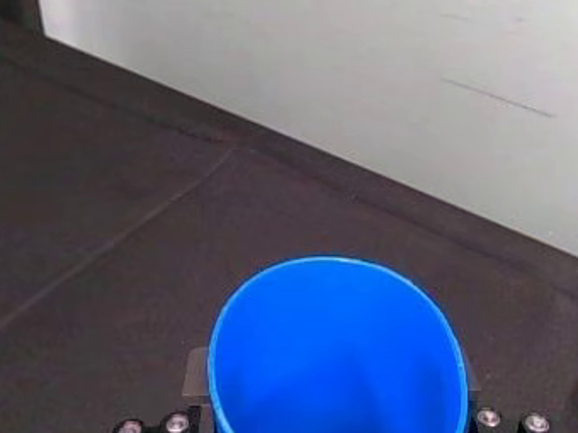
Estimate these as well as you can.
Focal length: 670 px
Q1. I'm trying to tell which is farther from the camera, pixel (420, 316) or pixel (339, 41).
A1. pixel (339, 41)

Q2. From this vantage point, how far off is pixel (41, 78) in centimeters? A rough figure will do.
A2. 52

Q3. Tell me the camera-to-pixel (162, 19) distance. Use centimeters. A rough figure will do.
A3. 87

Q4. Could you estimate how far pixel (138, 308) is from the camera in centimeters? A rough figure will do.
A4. 34

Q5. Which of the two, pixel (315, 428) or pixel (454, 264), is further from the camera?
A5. pixel (454, 264)

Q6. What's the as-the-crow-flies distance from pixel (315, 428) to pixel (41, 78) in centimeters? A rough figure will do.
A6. 41

